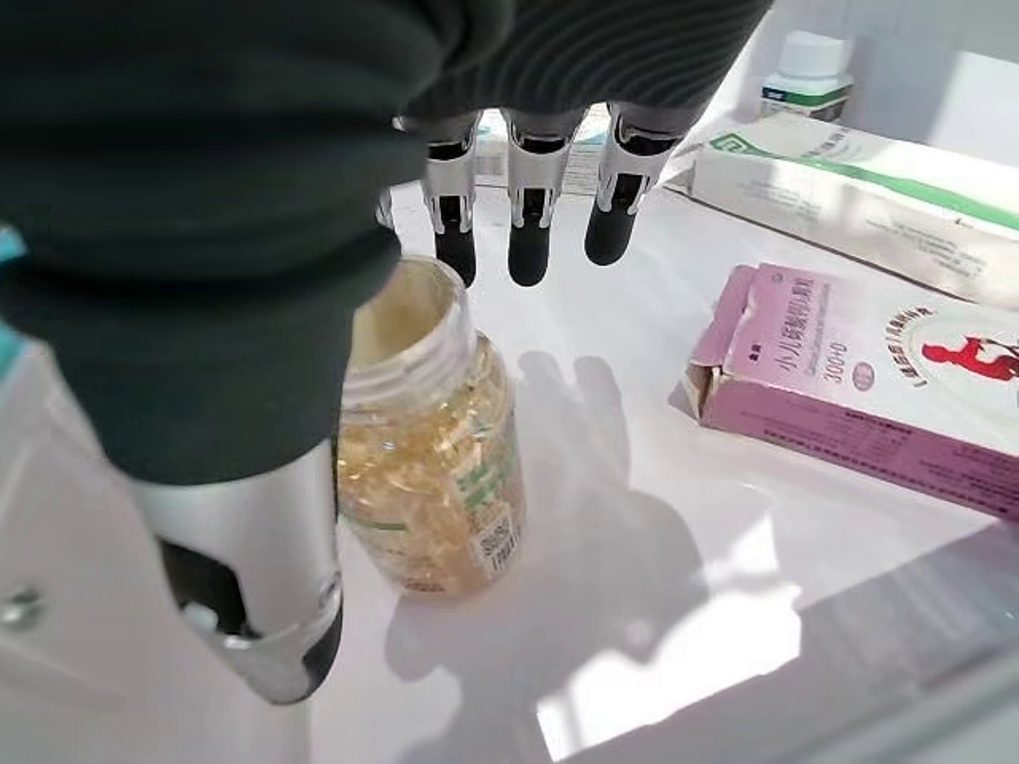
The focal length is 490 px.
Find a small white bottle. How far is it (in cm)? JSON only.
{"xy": [812, 86], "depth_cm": 31.0}
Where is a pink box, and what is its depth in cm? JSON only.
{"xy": [882, 382], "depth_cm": 16.8}
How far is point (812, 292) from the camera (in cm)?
19.9
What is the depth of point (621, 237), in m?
0.143
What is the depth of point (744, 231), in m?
0.285
